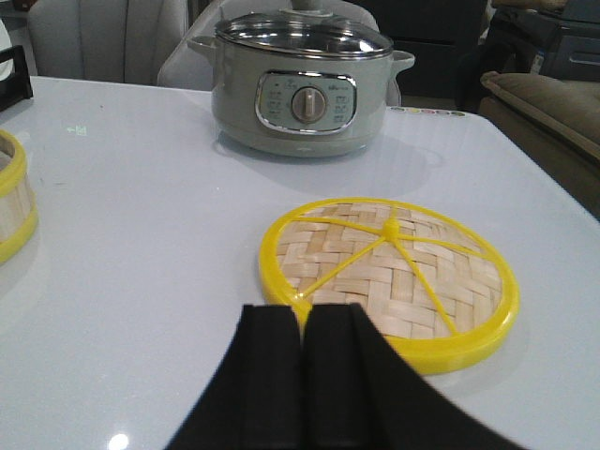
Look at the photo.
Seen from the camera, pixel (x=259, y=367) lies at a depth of 3 in.
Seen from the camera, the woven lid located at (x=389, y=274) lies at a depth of 14 in.
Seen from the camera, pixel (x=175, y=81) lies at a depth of 35 in.
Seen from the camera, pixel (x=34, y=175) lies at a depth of 20 in.
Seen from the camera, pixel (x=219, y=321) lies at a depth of 14 in.
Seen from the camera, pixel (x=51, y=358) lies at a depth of 12 in.
